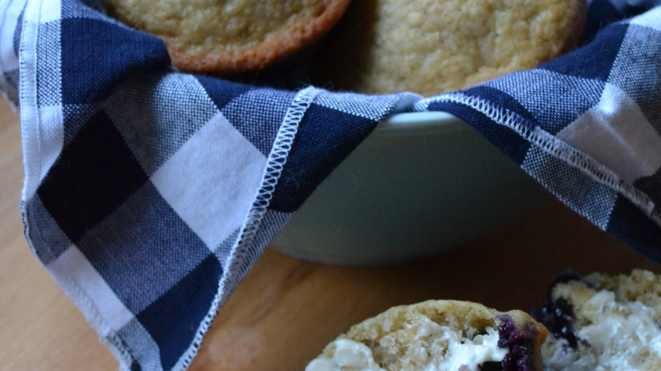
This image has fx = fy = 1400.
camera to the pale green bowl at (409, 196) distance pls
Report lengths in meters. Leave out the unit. 0.328
